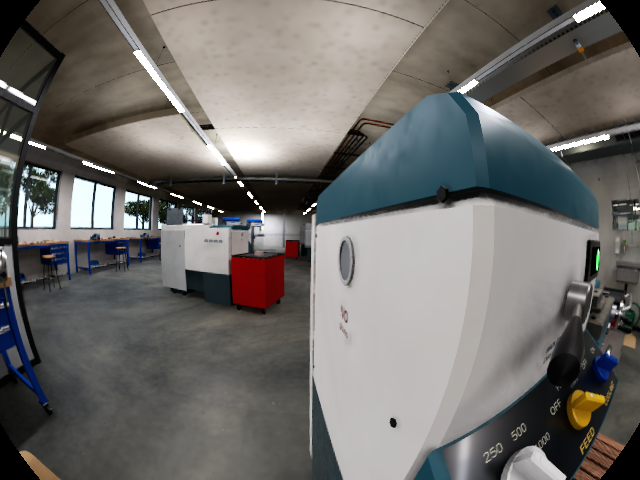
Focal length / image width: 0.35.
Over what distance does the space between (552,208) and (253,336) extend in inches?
96.82

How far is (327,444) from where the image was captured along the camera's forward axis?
0.37 metres

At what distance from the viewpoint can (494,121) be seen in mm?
84

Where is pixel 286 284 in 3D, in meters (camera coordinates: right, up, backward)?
(-0.716, -0.951, -4.648)

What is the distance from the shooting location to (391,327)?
6.55 inches

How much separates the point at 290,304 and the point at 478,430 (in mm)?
3386

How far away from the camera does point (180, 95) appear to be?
7.111 feet

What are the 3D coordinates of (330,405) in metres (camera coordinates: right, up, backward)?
(0.021, -0.332, -0.360)

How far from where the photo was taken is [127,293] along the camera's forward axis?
2.81 metres

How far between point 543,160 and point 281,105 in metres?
3.07

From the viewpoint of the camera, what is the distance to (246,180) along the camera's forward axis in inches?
226.66

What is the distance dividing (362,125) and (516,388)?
3.71 meters

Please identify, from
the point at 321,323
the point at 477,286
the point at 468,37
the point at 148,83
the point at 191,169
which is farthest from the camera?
the point at 191,169

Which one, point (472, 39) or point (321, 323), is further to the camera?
point (472, 39)

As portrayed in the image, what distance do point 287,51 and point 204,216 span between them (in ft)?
8.15

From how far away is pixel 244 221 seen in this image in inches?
663.45

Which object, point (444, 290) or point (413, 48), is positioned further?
point (413, 48)

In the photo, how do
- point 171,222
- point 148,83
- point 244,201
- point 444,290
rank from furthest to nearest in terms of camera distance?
point 244,201
point 171,222
point 148,83
point 444,290

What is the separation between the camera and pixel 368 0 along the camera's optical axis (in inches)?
35.03

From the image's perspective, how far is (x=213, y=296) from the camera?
298.9 centimetres

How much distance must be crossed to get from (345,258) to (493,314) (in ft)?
0.74

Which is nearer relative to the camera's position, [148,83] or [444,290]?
[444,290]

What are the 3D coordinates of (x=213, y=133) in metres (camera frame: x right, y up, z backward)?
(-2.027, 2.027, -3.558)
